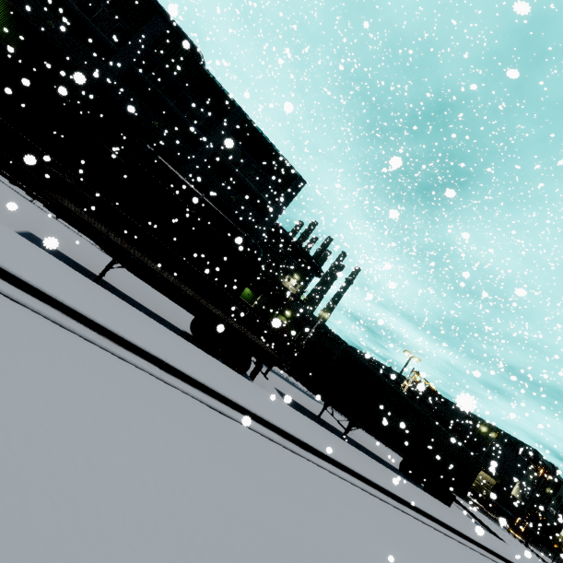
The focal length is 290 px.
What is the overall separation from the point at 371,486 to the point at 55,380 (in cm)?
1038

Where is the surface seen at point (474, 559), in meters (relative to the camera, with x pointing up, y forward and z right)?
(-10.63, 11.53, 7.37)

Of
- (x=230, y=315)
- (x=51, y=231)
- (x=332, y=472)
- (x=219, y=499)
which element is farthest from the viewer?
(x=230, y=315)

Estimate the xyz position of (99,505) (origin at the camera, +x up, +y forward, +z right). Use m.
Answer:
(-2.12, 2.84, -1.73)

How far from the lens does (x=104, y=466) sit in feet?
10.8

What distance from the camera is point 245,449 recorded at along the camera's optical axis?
20.2 ft

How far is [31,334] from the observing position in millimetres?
4526

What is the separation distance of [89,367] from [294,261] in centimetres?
4339

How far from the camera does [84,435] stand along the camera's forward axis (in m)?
3.47

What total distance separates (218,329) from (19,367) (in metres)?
3.41

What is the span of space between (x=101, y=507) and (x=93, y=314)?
4118mm

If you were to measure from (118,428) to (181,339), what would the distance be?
5.44m

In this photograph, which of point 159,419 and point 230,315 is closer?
point 159,419

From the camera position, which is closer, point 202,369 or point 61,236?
point 202,369

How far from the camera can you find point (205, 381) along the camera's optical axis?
7.13 m

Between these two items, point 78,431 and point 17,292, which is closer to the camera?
point 78,431

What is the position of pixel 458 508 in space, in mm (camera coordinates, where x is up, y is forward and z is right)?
(-19010, 25228, 14862)

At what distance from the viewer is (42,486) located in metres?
2.63

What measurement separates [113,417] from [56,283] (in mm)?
3761

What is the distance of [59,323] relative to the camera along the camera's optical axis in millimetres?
5322

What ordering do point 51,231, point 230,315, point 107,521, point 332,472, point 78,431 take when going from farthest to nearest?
1. point 230,315
2. point 51,231
3. point 332,472
4. point 78,431
5. point 107,521

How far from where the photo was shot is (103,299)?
7.52m

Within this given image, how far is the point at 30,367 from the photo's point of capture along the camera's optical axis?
3.86 metres
